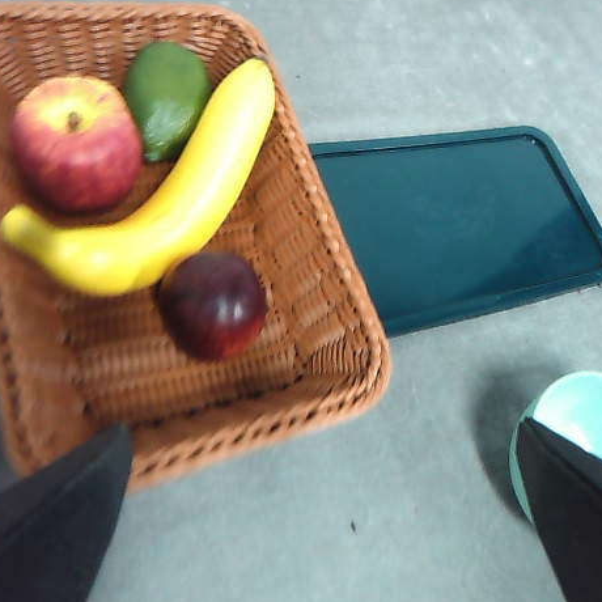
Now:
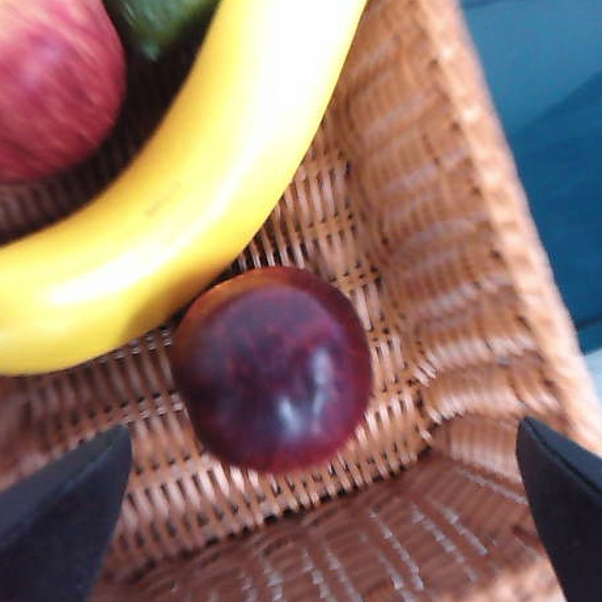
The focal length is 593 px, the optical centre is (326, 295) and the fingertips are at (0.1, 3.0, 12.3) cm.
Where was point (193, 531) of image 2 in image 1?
[161, 409]
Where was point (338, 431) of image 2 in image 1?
[248, 320]
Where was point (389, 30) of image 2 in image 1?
[276, 154]
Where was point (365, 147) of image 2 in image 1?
[264, 213]
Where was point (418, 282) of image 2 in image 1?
[293, 279]
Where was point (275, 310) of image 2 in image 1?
[216, 258]
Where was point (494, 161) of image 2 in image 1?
[325, 209]
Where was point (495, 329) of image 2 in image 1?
[331, 291]
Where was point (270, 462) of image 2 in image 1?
[209, 333]
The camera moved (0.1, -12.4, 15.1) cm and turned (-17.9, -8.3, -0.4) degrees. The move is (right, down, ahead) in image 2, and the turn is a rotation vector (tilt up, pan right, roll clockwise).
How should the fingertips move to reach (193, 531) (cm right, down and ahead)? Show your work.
Same point in image 1: (161, 409)
Lens distortion: small
Corrected for the turn = (161, 409) rotated by (17.9, 8.3, 0.4) degrees = (252, 220)
Parallax in y = 220 - 531 = -311 px
Pixels from centre = 220 - 295 = -75 px
Depth = (focal length * move down - pixels from centre * move ahead) / parallax = (593 * (-12.4) - (-75) * 15.1) / (-311) = (-7353.2 - (-1132.5)) / (-311) = -6220.7 / (-311) = 20.0 cm
Right of the camera = (x - centre x) * depth / focal length = (193 - 326) * 20.0 / 593 = -4.5 cm
Down from the camera = (y - centre y) * depth / focal length = (531 - 295) * 20.0 / 593 = 8.0 cm
From the fingertips = (right, down, depth) - fingertips = (-4.5, 8.0, 20.0) - (0.1, 3.0, 12.3) = (-4.6, 5.0, 7.7) cm
Would closing now pinch that exact spot? no
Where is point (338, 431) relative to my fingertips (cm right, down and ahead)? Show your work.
Same point in image 1: (248, 320)
Lens distortion: small
Corrected for the turn = (248, 320) rotated by (17.9, 8.3, 0.4) degrees = (334, 131)
Parallax in y = 131 - 431 = -300 px
Pixels from centre = 131 - 295 = -164 px
Depth = (focal length * move down - pixels from centre * move ahead) / parallax = (593 * (-12.4) - (-164) * 15.1) / (-300) = (-7353.2 - (-2476.4)) / (-300) = -4876.8 / (-300) = 16.3 cm
Right of the camera = (x - centre x) * depth / focal length = (338 - 326) * 16.3 / 593 = 0.3 cm
Down from the camera = (y - centre y) * depth / focal length = (431 - 295) * 16.3 / 593 = 3.7 cm
From the fingertips = (right, down, depth) - fingertips = (0.3, 3.7, 16.3) - (0.1, 3.0, 12.3) = (0.2, 0.7, 4.0) cm
Would closing now pinch that exact spot? no
